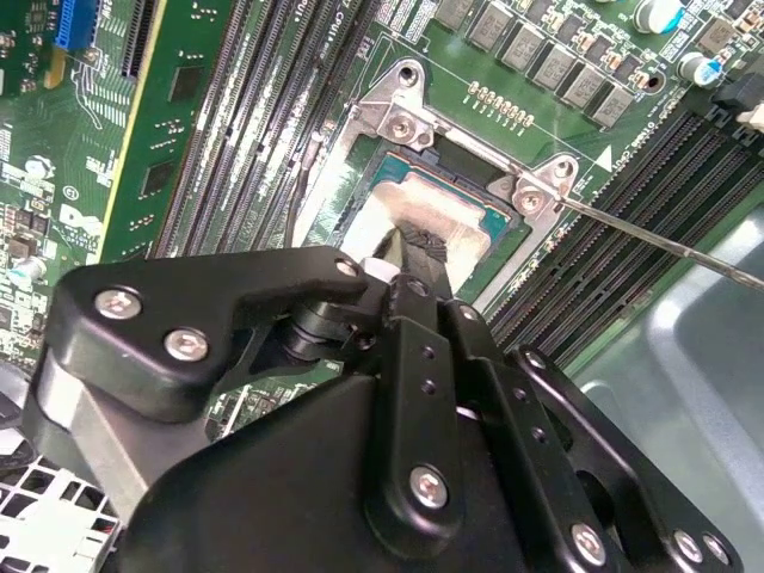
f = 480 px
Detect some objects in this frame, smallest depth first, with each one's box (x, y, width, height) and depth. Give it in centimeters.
- green motherboard: [0, 0, 764, 370]; 11.3 cm
- cylindrical capacitor: [678, 53, 45, 35]; 12.3 cm
- black memory slot: [491, 110, 273, 255]; 14.4 cm
- cylindrical capacitor: [25, 155, 30, 24]; 15.4 cm
- black memory slot: [154, 0, 100, 257]; 15.6 cm
- cylindrical capacitor: [7, 257, 40, 33]; 17.7 cm

